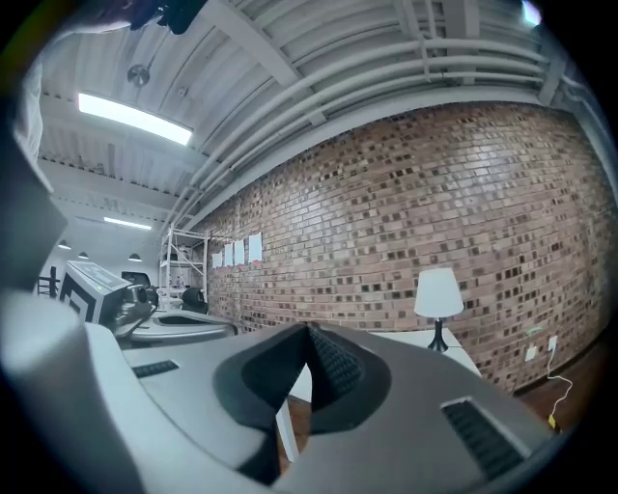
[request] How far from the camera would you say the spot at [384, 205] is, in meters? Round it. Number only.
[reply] 0.85
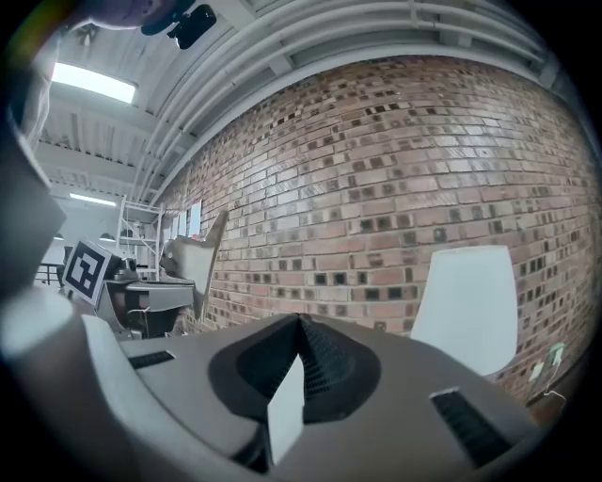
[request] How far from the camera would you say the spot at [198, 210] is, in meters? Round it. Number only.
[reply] 0.98
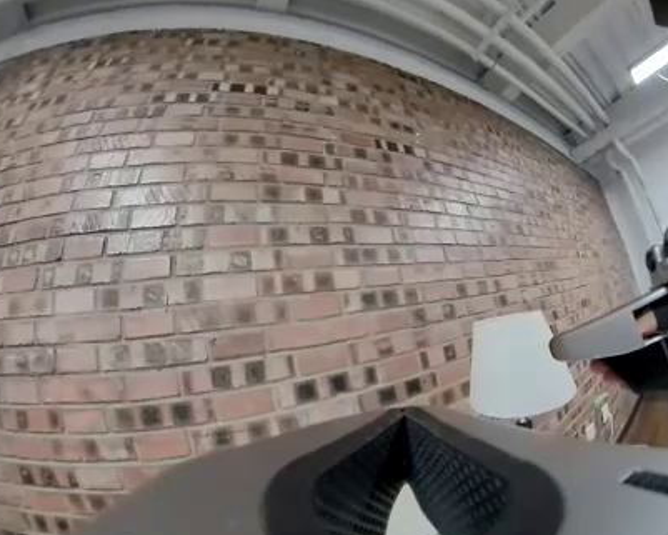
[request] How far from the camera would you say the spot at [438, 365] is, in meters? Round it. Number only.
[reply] 0.60
